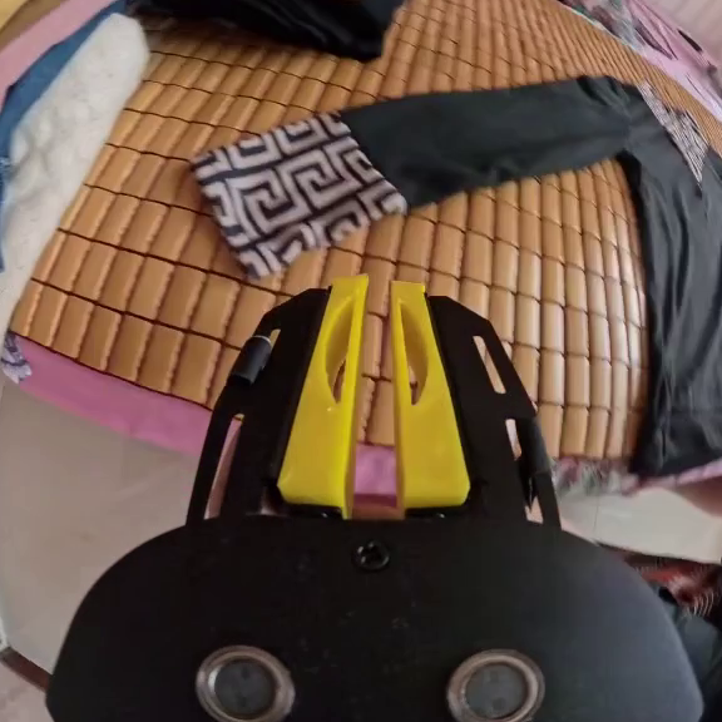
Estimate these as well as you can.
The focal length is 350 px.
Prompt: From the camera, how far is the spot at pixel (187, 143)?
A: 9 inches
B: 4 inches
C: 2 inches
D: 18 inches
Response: A: 9 inches

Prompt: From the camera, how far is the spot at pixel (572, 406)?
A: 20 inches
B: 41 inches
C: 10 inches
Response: C: 10 inches

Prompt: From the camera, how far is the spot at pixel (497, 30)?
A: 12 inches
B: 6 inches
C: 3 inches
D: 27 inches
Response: A: 12 inches

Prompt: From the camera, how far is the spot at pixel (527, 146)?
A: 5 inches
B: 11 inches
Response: B: 11 inches

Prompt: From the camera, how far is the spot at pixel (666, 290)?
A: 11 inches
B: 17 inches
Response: A: 11 inches

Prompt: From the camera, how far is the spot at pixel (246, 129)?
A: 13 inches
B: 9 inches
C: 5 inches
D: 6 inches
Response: B: 9 inches

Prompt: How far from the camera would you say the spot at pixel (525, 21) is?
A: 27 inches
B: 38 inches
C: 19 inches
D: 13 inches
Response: D: 13 inches

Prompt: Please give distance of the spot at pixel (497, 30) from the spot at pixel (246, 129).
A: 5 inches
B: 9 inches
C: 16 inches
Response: C: 16 inches

